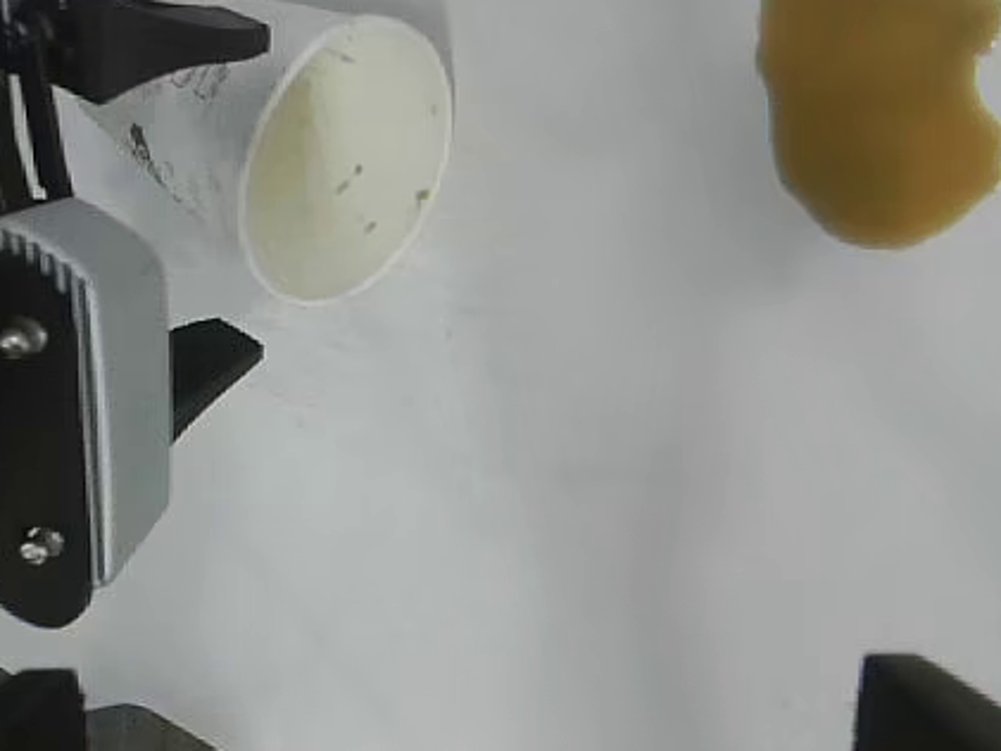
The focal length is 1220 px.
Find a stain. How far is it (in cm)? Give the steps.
Position in the image: (880, 27)
Opposite edges: (762, 71), (976, 71)
Apparent size = 976 - 762 = 214 px
Real size: about 5.4 cm
Distance from the camera = focal length * real size / apparent size = 1220 * 5.4 / 214 = 30.8 cm
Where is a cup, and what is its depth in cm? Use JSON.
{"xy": [326, 110], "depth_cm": 37.1}
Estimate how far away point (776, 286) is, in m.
0.34
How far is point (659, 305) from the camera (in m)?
0.36
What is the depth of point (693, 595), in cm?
36.2
